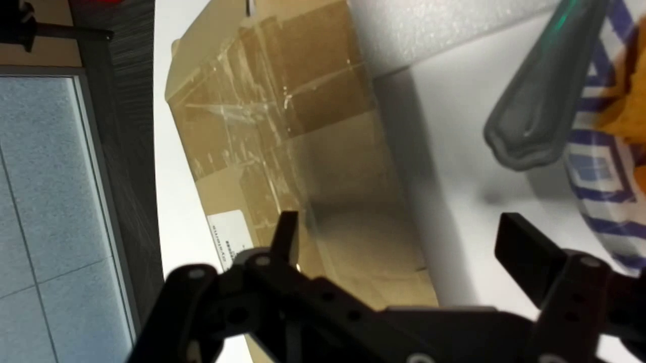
(1) Is the surface at (399, 272) nearer to the camera than the surface at (536, 127), or the other way round? Tell me briefly.
Solution: Should be the surface at (536, 127).
(2) I need to know: is the surface at (67, 93) nearer the camera than the surface at (515, 81) is?
Solution: no
(3) what depth is the surface at (28, 226) at
Tell me briefly.
Solution: Looks like 74.6 in.
(4) Compute the depth of the surface at (334, 129) in camera coordinates. Tell me briefly.
Solution: Around 6.5 in.
